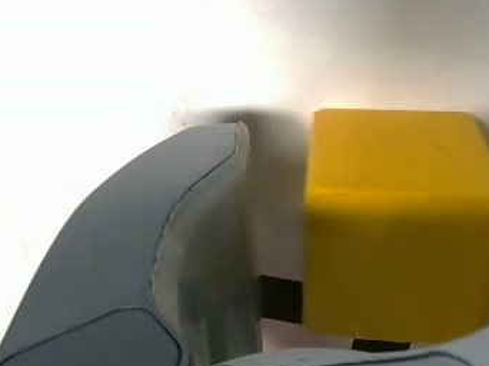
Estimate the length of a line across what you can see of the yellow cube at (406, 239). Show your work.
Real size ≈ 5.2 cm
Opposite edges: (404, 340), (410, 112)
Apparent size = √((410 - 404)² + (340 - 112)²) = 228 px
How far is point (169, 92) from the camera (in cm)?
14.8
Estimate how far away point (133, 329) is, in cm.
7.3
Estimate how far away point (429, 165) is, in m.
0.112
